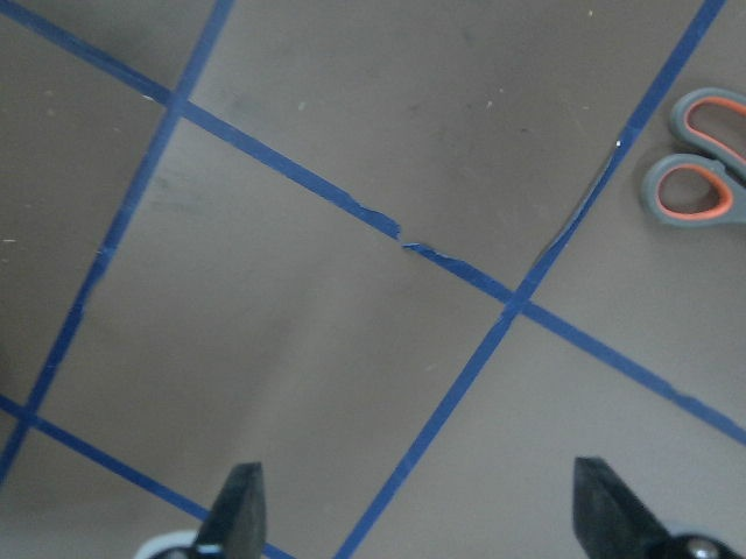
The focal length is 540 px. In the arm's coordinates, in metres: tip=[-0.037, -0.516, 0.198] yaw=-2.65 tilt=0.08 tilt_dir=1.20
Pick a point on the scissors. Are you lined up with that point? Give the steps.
Scissors: at (729, 210)
Going straight down, the gripper lands at: (415, 327)
Offset right in the image ≈ 0.177 m
Offset up in the image ≈ 0.070 m
Image right, in the arm's axes = (cos(yaw), sin(yaw)) = (cos(-2.65), sin(-2.65)) = (-0.882, -0.472)
Image up, in the arm's axes = (-sin(yaw), cos(yaw)) = (0.472, -0.882)
Move = offset right × image right + offset up × image up = 0.177 × (-0.882, -0.472) + 0.070 × (0.472, -0.882) = (-0.123, -0.145) m
Goal = tip + move = (-0.037, -0.516) + (-0.123, -0.145) = (-0.160, -0.661) m
Distance to move = √((-0.123)² + (-0.145)²) = 0.190 m
Lined up (within 0.02 m)? 0.190 ≥ 0.02, so no
